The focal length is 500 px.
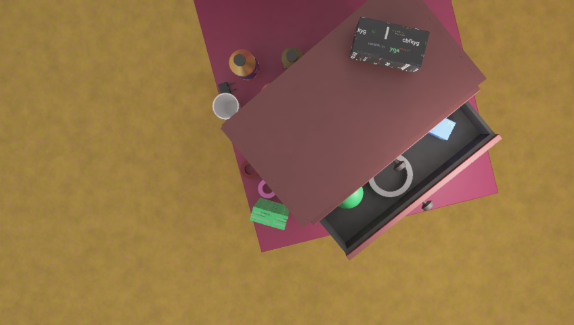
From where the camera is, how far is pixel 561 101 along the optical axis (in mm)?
2213

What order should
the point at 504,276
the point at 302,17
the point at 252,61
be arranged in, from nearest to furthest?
1. the point at 252,61
2. the point at 302,17
3. the point at 504,276

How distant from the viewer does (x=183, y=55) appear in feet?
7.496

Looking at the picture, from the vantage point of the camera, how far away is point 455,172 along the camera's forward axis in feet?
3.473

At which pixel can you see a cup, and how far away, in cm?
(225, 105), 144.6 cm

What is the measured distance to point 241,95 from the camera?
144.5 centimetres

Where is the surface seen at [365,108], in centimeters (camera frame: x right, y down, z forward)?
(15.0, -10.3, 95.3)

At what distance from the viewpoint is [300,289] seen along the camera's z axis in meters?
2.325

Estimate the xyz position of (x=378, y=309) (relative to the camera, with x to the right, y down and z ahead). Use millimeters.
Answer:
(426, 681, 2312)

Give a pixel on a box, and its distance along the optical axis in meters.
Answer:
(270, 213), 1.288 meters

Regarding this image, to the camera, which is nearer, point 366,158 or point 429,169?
point 366,158

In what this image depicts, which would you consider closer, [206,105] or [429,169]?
[429,169]

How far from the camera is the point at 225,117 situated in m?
1.361

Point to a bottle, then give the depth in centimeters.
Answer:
[290,56], 130.4 centimeters

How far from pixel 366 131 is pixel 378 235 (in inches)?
9.92

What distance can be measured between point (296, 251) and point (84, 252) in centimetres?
100.8

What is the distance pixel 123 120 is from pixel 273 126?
154.5cm

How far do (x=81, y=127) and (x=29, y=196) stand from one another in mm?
416

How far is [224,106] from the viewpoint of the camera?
1.441 meters

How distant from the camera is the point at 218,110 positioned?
1.381 meters

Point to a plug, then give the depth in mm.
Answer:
(225,87), 1430 mm
